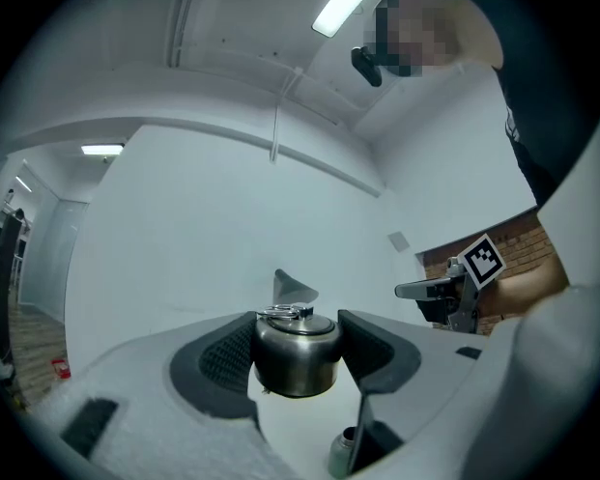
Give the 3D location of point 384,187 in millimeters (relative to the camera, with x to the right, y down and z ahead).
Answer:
(1042, -650, 1613)

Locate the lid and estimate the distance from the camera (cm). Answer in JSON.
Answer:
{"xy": [312, 325], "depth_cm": 9.3}

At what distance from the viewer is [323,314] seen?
2.460 ft

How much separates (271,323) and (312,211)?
0.915 m

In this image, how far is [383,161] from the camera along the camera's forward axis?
1.682 meters

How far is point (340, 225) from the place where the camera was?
3.483 ft

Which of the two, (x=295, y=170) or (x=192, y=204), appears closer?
(x=192, y=204)

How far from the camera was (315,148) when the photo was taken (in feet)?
3.878

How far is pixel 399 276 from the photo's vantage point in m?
1.263

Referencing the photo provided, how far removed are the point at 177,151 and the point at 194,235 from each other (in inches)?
22.78

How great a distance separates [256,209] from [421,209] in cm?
154.9

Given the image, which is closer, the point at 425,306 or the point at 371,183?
the point at 425,306

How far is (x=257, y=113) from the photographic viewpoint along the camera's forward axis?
103.7cm

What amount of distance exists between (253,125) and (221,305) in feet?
4.114

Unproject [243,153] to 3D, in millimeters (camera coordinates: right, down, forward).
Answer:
(-376, -590, 864)

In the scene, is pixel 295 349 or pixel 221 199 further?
pixel 221 199

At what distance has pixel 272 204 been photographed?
0.838 meters

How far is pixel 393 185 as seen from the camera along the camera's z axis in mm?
1519
